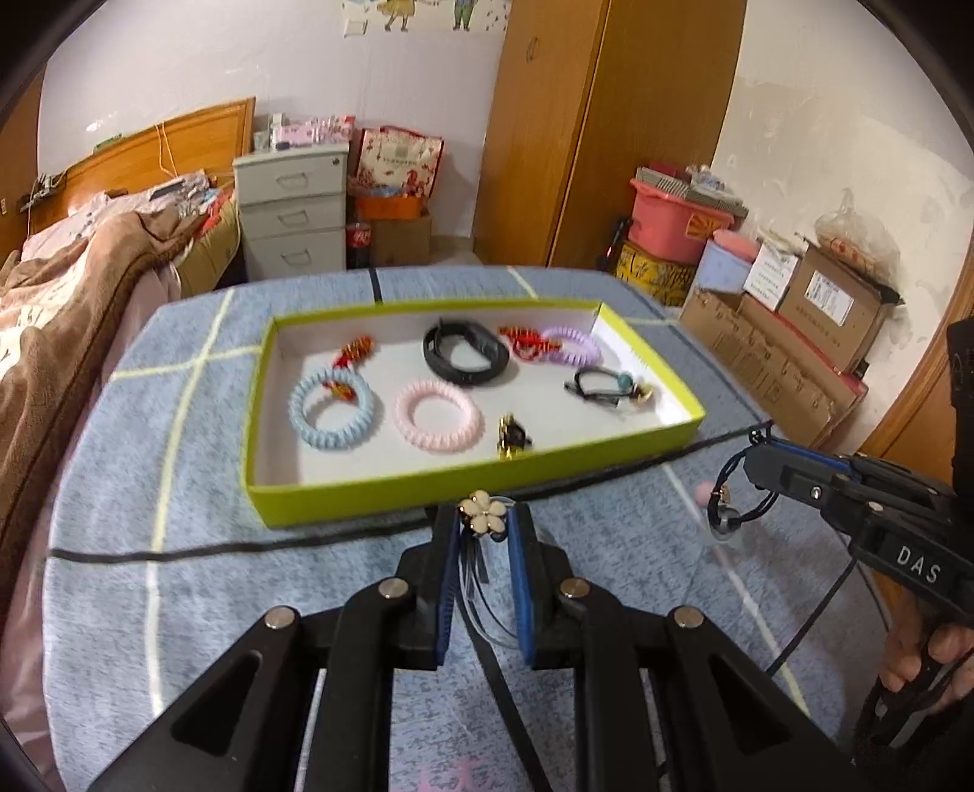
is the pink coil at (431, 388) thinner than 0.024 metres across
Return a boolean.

False

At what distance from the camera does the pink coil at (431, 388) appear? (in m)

0.238 metres.

